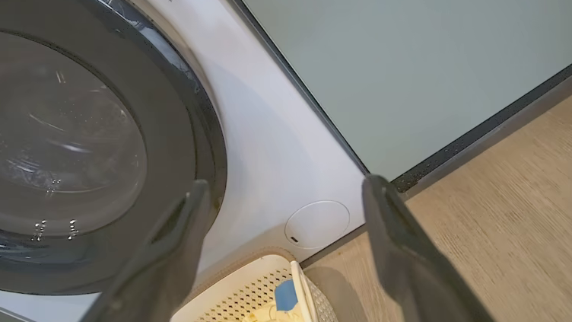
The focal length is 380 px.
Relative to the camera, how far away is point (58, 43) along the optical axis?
354mm

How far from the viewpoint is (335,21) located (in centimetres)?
42.0

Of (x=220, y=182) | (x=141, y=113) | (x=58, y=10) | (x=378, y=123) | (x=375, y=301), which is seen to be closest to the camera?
(x=58, y=10)

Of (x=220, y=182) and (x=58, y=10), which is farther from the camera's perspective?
(x=220, y=182)

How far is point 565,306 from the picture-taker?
0.435 metres

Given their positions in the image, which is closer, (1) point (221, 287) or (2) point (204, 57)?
(2) point (204, 57)

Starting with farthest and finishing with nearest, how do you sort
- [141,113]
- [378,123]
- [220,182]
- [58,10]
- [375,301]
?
[375,301], [378,123], [220,182], [141,113], [58,10]

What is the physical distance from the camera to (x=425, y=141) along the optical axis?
559 mm

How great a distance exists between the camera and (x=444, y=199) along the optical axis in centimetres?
61.8

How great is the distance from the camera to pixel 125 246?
1.710ft

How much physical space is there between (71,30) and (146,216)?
25.3cm

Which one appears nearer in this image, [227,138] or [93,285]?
[227,138]

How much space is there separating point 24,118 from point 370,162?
459 millimetres

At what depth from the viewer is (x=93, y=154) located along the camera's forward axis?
1.568ft

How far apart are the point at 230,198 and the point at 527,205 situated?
0.429 meters

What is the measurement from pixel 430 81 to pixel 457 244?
0.814 feet

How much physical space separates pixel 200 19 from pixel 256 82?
0.097 metres

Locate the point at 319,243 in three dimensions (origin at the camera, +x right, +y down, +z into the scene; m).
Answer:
(0.057, 0.143, 0.651)

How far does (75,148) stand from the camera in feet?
1.548

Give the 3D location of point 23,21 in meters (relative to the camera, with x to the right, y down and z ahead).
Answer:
(-0.247, -0.130, 0.336)

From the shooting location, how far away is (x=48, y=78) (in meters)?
0.400

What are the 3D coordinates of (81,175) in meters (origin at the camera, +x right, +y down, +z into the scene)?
(-0.277, 0.019, 0.501)

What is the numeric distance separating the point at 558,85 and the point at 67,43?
2.195 feet
